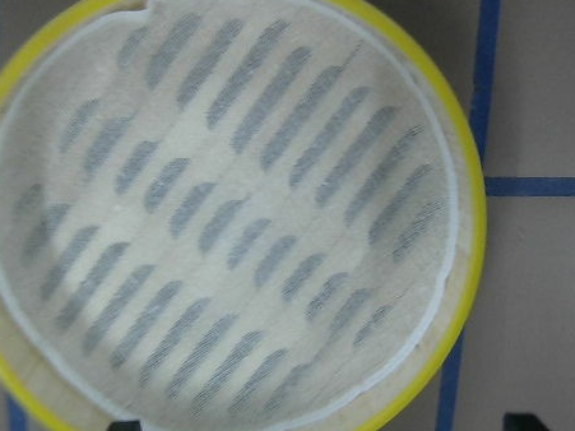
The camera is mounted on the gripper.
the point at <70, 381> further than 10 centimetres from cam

yep

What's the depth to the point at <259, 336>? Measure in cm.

29.6

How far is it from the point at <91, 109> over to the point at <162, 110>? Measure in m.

0.031

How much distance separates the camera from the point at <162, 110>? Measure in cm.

26.7

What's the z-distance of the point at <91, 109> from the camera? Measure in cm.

26.3

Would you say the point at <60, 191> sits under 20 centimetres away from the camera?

nope

